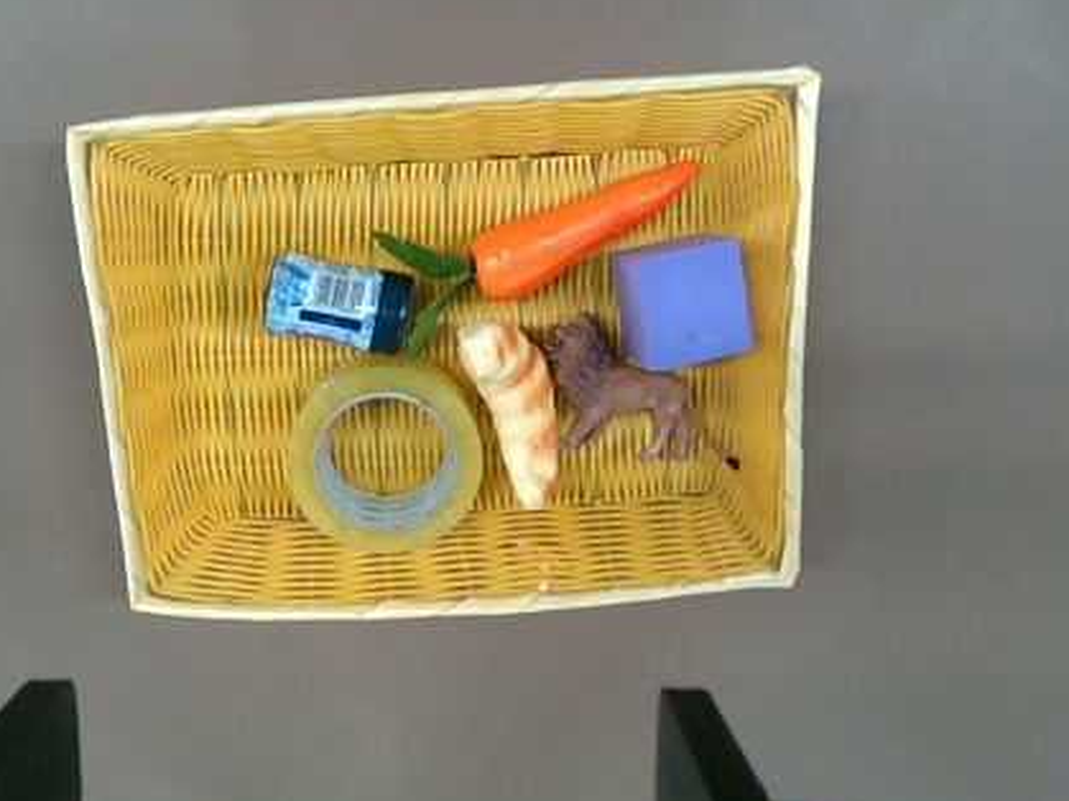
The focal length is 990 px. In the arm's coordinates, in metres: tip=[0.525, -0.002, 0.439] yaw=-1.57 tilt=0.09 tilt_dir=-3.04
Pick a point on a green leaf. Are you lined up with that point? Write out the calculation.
Green leaf: at (432, 264)
Spot straight below the gripper: (408, 312)
Offset right in the image: about 0.013 m
Offset up in the image: about 0.026 m
Image right, in the arm's axes = (cos(yaw), sin(yaw)) = (cos(-1.57), sin(-1.57)) = (0.001, -1.000)
Image up, in the arm's axes = (-sin(yaw), cos(yaw)) = (1.000, 0.001)
Move = offset right * image right + offset up * image up = 0.013 * (0.001, -1.000) + 0.026 * (1.000, 0.001) = (0.026, -0.013) m
Goal = tip + move = (0.525, -0.002) + (0.026, -0.013) = (0.551, -0.015) m
Length of the move = sqrt(0.026^2 + (-0.013)^2) = 0.029 m
Lined up (within 0.02 m)? 0.029 >= 0.02, so no
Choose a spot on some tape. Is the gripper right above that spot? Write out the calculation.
Tape: at (361, 519)
Spot straight below the gripper: (408, 312)
Offset right in the image: about -0.031 m
Offset up in the image: about -0.120 m
Image right, in the arm's axes = (cos(yaw), sin(yaw)) = (cos(-1.57), sin(-1.57)) = (0.001, -1.000)
Image up, in the arm's axes = (-sin(yaw), cos(yaw)) = (1.000, 0.001)
Move = offset right * image right + offset up * image up = -0.031 * (0.001, -1.000) + (-0.120) * (1.000, 0.001) = (-0.120, 0.031) m
Goal = tip + move = (0.525, -0.002) + (-0.120, 0.031) = (0.405, 0.029) m
Length of the move = sqrt((-0.120)^2 + 0.031^2) = 0.124 m
Lined up (within 0.02 m)? 0.124 >= 0.02, so no
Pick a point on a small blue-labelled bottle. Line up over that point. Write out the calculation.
Small blue-labelled bottle: at (361, 307)
Spot straight below the gripper: (408, 312)
Offset right in the image: about -0.026 m
Offset up in the image: about 0.005 m
Image right, in the arm's axes = (cos(yaw), sin(yaw)) = (cos(-1.57), sin(-1.57)) = (0.001, -1.000)
Image up, in the arm's axes = (-sin(yaw), cos(yaw)) = (1.000, 0.001)
Move = offset right * image right + offset up * image up = -0.026 * (0.001, -1.000) + 0.005 * (1.000, 0.001) = (0.005, 0.026) m
Goal = tip + move = (0.525, -0.002) + (0.005, 0.026) = (0.530, 0.024) m
Length of the move = sqrt(0.005^2 + 0.026^2) = 0.026 m
Lined up to begin with (within 0.02 m)? 0.026 >= 0.02, so no
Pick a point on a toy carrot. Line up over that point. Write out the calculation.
Toy carrot: at (519, 256)
Spot straight below the gripper: (408, 312)
Offset right in the image: about 0.061 m
Offset up in the image: about 0.031 m
Image right, in the arm's axes = (cos(yaw), sin(yaw)) = (cos(-1.57), sin(-1.57)) = (0.001, -1.000)
Image up, in the arm's axes = (-sin(yaw), cos(yaw)) = (1.000, 0.001)
Move = offset right * image right + offset up * image up = 0.061 * (0.001, -1.000) + 0.031 * (1.000, 0.001) = (0.031, -0.061) m
Goal = tip + move = (0.525, -0.002) + (0.031, -0.061) = (0.556, -0.063) m
Length of the move = sqrt(0.031^2 + (-0.061)^2) = 0.068 m
Lined up to begin with (within 0.02 m)? 0.068 >= 0.02, so no
